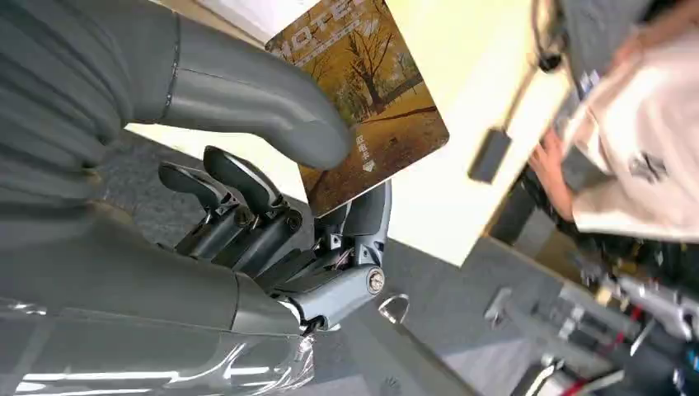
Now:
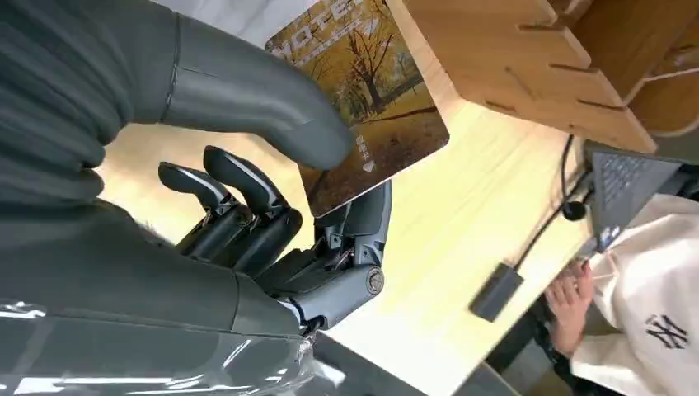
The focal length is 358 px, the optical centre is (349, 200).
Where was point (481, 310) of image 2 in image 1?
[480, 175]
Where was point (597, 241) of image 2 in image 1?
[578, 90]
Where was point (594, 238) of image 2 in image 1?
[574, 87]
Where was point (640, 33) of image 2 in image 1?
out of view
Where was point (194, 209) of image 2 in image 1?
hidden
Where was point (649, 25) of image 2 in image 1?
out of view
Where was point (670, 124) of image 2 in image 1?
out of view
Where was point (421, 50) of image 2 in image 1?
out of view
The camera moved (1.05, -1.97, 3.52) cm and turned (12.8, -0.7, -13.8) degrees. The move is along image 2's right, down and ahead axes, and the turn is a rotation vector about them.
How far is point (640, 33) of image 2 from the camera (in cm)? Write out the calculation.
Match in image 1: out of view, so can't triangulate
Depth by eye ≈ 18.4 cm
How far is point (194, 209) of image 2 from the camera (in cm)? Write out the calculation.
Match in image 1: hidden, so can't triangulate
Depth by eye ≈ 23.1 cm
